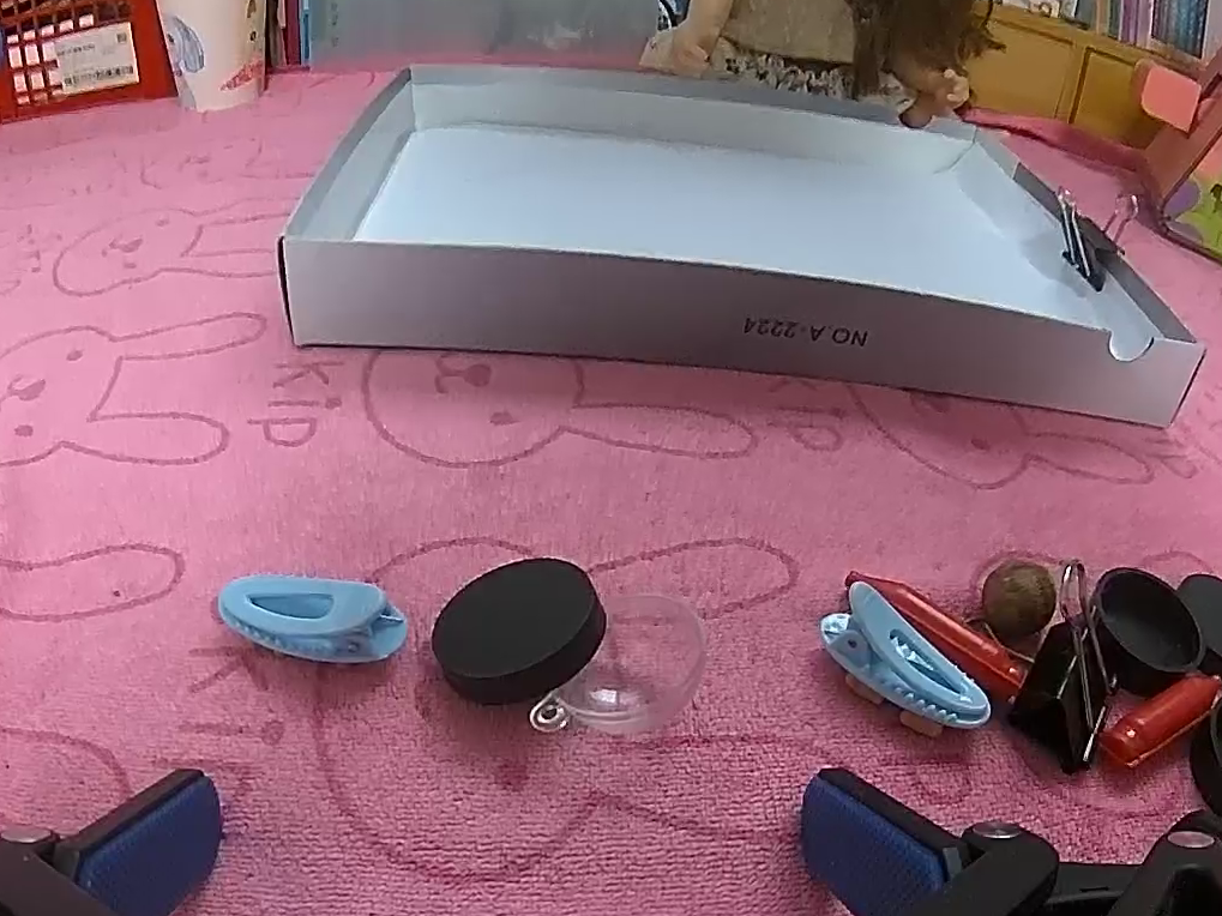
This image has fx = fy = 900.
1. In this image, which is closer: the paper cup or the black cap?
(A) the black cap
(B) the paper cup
(A)
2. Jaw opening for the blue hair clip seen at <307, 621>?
1.7 cm
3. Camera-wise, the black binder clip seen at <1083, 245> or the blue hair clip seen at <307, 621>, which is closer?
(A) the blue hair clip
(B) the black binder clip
(A)
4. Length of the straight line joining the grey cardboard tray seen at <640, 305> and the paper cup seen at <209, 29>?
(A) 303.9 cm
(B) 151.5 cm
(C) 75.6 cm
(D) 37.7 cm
(D)
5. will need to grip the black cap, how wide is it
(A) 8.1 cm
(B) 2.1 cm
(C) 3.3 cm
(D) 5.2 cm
(C)
